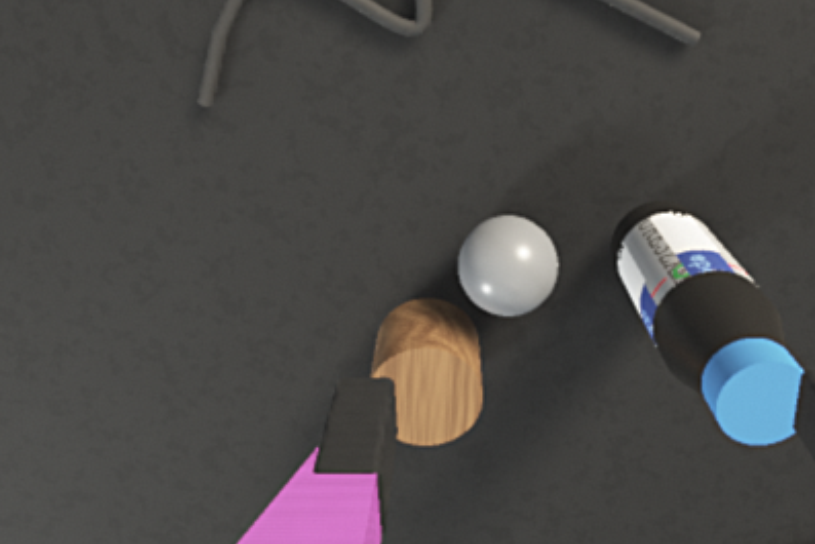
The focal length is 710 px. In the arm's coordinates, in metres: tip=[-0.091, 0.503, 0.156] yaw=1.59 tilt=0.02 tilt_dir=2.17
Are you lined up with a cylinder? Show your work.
Cylinder: pixel (430, 370)
Going straight down, the gripper lands at: (501, 104)
Error right in the image ≈ -0.034 m
Error up in the image ≈ -0.103 m
Image right, in the arm's axes = (cos(yaw), sin(yaw)) = (cos(1.59), sin(1.59)) = (-0.019, 1.000)
Image up, in the arm's axes = (-sin(yaw), cos(yaw)) = (-1.000, -0.019)
Move = error right × image right + error up × image up = -0.034 × (-0.019, 1.000) + (-0.103) × (-1.000, -0.019) = (0.104, -0.032) m
Target = tip + move = (-0.091, 0.503) + (0.104, -0.032) = (0.013, 0.471) m
Distance to move = √(0.104² + (-0.032)²) = 0.109 m
Lined up (within 0.02 m)? 0.109 ≥ 0.02, so no
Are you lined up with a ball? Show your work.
Ball: pixel (508, 265)
Going straight down, the gripper lands at: (501, 104)
Error right in the image ≈ -0.001 m
Error up in the image ≈ -0.057 m
Image right, in the arm's axes = (cos(yaw), sin(yaw)) = (cos(1.59), sin(1.59)) = (-0.019, 1.000)
Image up, in the arm's axes = (-sin(yaw), cos(yaw)) = (-1.000, -0.019)
Move = error right × image right + error up × image up = -0.001 × (-0.019, 1.000) + (-0.057) × (-1.000, -0.019) = (0.057, 0.000) m
Target = tip + move = (-0.091, 0.503) + (0.057, 0.000) = (-0.034, 0.503) m
Distance to move = √(0.057² + 0.000²) = 0.057 m
Lined up (within 0.02 m)? 0.057 ≥ 0.02, so no
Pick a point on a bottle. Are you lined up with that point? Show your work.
Bottle: pixel (709, 321)
Going straight down, the gripper lands at: (501, 104)
Error right in the image ≈ 0.061 m
Error up in the image ≈ -0.053 m
Image right, in the arm's axes = (cos(yaw), sin(yaw)) = (cos(1.59), sin(1.59)) = (-0.019, 1.000)
Image up, in the arm's axes = (-sin(yaw), cos(yaw)) = (-1.000, -0.019)
Move = error right × image right + error up × image up = 0.061 × (-0.019, 1.000) + (-0.053) × (-1.000, -0.019) = (0.052, 0.062) m
Target = tip + move = (-0.091, 0.503) + (0.052, 0.062) = (-0.039, 0.565) m
Distance to move = √(0.052² + 0.062²) = 0.081 m
Lined up (within 0.02 m)? 0.081 ≥ 0.02, so no
